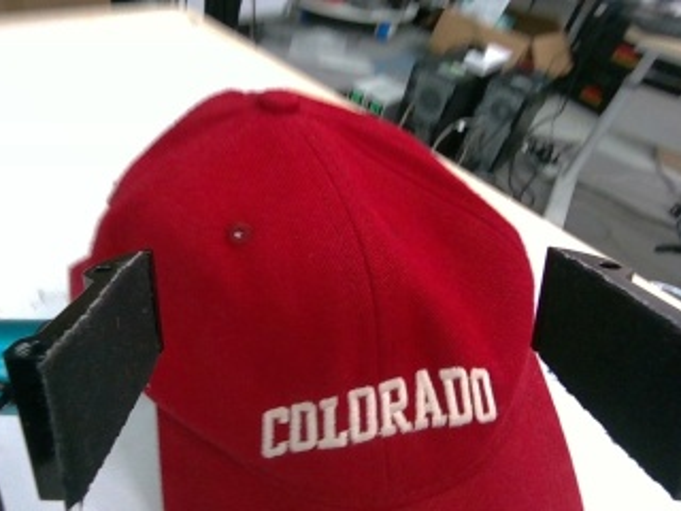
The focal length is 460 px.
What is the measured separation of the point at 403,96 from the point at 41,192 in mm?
1479

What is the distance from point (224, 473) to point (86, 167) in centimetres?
28.0

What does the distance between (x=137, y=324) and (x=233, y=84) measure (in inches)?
18.03

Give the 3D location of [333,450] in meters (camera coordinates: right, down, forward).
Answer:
(-0.003, 0.060, 0.143)

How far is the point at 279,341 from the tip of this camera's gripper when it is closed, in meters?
0.04

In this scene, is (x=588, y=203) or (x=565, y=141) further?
(x=565, y=141)

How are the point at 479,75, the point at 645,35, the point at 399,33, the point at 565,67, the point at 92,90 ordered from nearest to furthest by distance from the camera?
the point at 92,90 → the point at 645,35 → the point at 479,75 → the point at 565,67 → the point at 399,33

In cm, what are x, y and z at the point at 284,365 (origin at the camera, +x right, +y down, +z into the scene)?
(-1.8, 3.4, 14.1)

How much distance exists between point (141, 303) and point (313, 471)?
0.09 meters

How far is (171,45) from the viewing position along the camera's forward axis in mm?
531

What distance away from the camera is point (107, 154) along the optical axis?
355mm

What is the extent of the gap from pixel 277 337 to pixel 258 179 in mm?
52

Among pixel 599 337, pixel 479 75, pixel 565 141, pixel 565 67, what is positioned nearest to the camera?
pixel 599 337

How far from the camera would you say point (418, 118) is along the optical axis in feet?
5.33

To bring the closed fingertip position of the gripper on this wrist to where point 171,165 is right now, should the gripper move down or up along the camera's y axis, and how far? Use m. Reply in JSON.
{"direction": "up", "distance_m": 0.037}

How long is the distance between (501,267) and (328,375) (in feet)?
0.26

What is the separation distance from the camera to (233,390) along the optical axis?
0.467 ft

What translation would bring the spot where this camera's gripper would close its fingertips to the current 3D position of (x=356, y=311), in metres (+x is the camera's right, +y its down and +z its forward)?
(0.006, 0.011, 0.028)

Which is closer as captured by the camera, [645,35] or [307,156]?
[307,156]

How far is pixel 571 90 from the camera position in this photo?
101.55 inches

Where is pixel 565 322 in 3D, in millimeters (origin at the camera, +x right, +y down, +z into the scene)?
(45, 14, 99)

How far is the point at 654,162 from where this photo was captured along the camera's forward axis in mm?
2234

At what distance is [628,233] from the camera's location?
172.2cm

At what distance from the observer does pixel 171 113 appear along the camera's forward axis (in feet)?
1.38

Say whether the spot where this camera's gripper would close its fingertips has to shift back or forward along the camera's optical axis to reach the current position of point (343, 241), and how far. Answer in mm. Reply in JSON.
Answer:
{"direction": "forward", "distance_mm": 31}

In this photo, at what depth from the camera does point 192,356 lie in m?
0.14

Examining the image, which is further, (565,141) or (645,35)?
(565,141)
